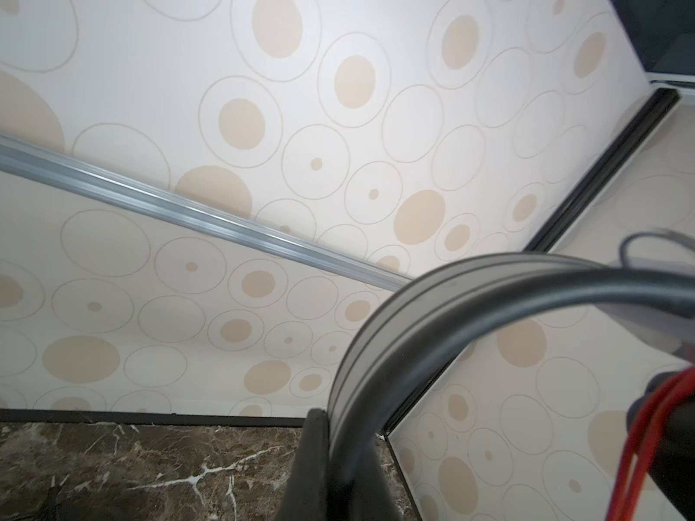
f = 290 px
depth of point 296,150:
41.4 cm
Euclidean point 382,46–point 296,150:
16.7 cm
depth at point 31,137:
30.9 cm
